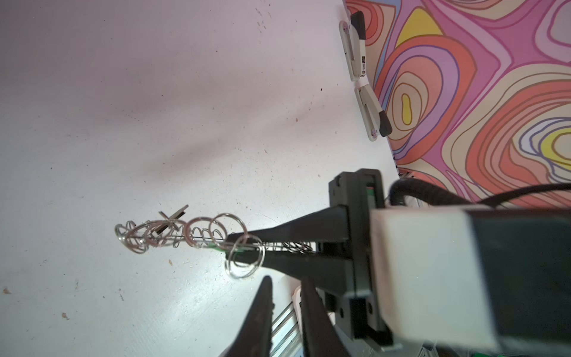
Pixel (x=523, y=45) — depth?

41.5 cm

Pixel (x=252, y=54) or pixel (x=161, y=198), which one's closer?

pixel (x=161, y=198)

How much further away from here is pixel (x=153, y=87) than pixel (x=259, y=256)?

19.4 cm

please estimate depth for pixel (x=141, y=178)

30.5 cm

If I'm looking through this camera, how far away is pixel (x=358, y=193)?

12.9 cm

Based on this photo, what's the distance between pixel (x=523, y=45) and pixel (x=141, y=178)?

76.9 cm

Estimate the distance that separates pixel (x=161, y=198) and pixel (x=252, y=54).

31.5 cm

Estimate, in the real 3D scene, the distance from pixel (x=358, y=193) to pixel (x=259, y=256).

7.4 cm

